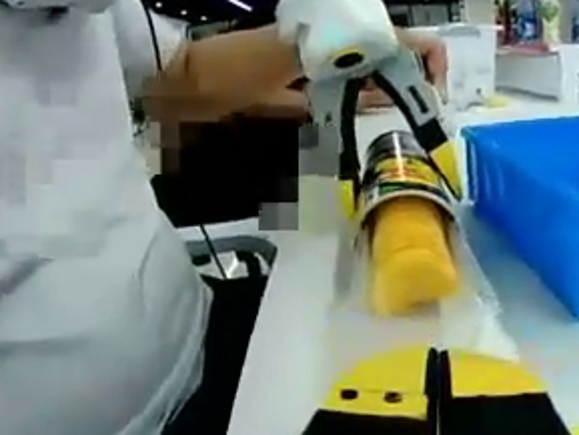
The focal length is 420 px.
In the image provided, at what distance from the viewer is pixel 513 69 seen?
4.066ft

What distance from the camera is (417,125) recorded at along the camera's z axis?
0.324 m

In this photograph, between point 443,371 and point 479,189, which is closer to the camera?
point 443,371

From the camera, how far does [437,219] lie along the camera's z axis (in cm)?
23.1

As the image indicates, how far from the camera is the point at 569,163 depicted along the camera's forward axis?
341 millimetres

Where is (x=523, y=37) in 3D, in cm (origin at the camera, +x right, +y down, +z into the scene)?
(75.4, -59.9, 114.2)

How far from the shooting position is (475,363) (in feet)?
0.309

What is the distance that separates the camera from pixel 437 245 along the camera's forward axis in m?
0.205

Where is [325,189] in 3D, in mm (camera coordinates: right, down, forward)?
(43, -33, 497)

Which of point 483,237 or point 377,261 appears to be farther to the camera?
point 483,237

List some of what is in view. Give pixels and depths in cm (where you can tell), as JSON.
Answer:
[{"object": "can", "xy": [395, 183], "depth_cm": 25.1}, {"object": "person", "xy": [3, 243]}]

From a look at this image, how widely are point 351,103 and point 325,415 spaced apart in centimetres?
30.4

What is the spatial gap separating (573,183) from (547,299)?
20.8 cm

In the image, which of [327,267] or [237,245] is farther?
[237,245]

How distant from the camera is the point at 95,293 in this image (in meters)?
0.248

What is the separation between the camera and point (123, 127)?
0.343m

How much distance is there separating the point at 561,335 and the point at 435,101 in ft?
0.701

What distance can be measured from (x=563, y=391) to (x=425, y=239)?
10.2cm
